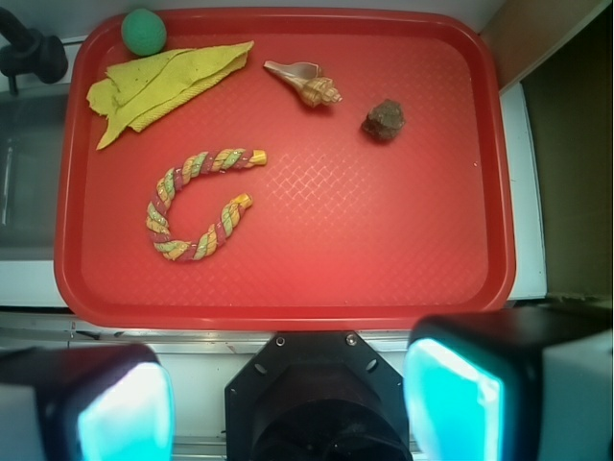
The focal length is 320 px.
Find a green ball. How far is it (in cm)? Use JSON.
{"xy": [144, 31], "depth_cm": 29.9}
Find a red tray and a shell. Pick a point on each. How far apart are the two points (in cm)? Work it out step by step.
Red tray: at (363, 234), depth: about 30.1 cm
Shell: at (317, 90), depth: about 29.4 cm
Difference in the image plane: about 14.2 cm
Depth difference = 30.1 - 29.4 = 0.7 cm
Total distance = sqrt(difference in the image plane^2 + depth difference^2) = sqrt(14.2^2 + 0.7^2) = 14.2 cm
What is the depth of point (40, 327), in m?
0.298
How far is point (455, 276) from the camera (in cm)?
29.9
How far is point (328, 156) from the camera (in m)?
0.307
